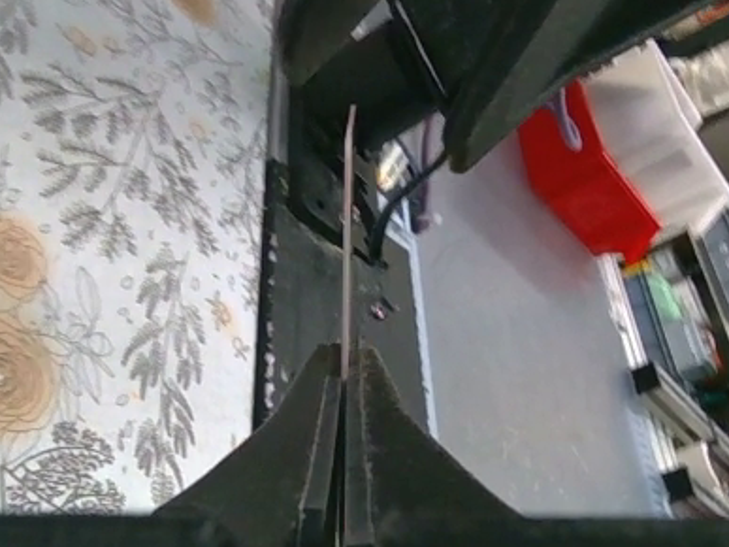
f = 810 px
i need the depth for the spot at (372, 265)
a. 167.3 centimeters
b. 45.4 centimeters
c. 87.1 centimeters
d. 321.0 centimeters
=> b. 45.4 centimeters
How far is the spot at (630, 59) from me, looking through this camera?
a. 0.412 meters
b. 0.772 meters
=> b. 0.772 meters
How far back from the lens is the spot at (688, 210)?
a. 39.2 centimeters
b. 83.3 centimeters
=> b. 83.3 centimeters
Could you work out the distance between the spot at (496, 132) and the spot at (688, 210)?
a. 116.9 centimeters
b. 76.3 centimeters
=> b. 76.3 centimeters
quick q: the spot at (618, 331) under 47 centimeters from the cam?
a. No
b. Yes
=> a. No
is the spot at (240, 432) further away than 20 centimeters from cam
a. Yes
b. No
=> a. Yes
